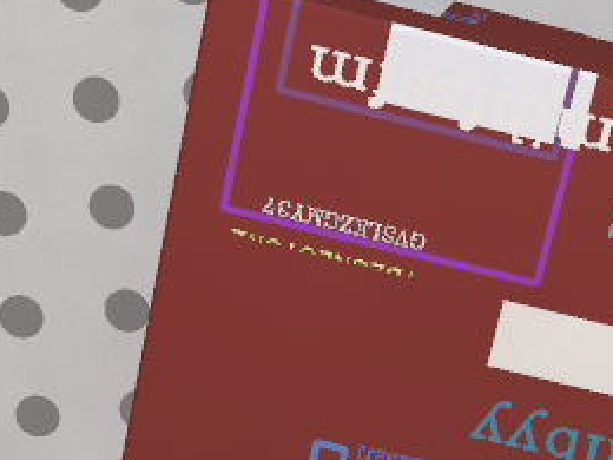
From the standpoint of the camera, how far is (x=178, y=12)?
0.822 ft

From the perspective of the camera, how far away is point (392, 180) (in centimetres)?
20.0

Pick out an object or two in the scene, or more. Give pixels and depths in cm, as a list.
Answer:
- box [508, 333]: 20.3 cm

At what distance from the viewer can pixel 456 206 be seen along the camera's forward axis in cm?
19.9

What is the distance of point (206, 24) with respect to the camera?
0.199 metres
